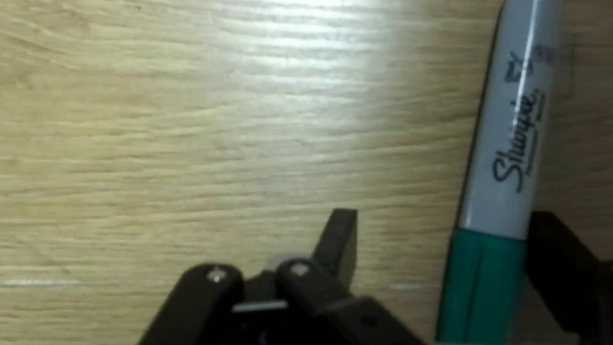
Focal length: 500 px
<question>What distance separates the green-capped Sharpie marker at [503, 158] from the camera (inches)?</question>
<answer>Approximately 6.5 in.</answer>
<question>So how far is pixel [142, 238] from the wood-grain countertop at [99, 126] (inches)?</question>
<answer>It comes to 1.6 in.</answer>
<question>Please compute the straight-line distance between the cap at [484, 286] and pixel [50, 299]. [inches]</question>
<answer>I get 5.8 in.</answer>
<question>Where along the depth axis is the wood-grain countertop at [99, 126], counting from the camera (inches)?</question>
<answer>6.9 in from the camera.</answer>
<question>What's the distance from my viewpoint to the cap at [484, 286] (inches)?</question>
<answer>Maybe 6.4 in.</answer>
